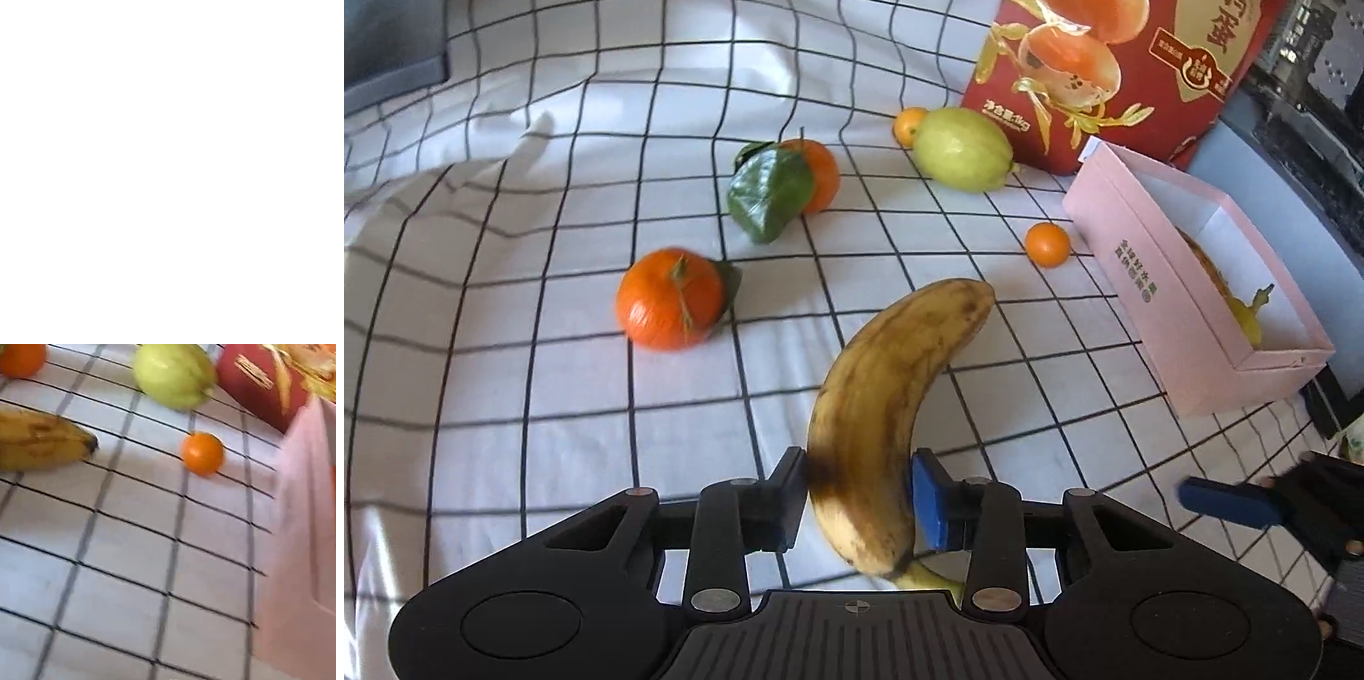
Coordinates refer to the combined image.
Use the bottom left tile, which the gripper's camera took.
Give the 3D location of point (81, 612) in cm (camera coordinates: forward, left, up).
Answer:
(19.2, 3.9, -4.5)

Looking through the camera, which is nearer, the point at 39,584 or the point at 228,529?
the point at 39,584

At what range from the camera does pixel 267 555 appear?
26.7 centimetres

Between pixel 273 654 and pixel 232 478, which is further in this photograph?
pixel 232 478

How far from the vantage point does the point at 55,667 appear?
0.168 metres

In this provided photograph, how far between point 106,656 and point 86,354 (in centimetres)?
28.8

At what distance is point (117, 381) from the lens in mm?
357

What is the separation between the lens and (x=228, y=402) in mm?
401

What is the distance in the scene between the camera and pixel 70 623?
18.5 centimetres

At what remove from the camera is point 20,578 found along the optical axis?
0.192 metres

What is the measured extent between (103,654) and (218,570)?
0.088 meters

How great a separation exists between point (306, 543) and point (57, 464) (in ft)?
0.476

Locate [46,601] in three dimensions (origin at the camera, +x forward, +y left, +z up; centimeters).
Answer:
(18.8, 5.4, -4.0)

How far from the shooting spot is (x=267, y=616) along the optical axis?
220 mm

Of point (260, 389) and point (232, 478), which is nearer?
point (232, 478)

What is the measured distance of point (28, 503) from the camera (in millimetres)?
226

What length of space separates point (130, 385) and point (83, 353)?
60 millimetres
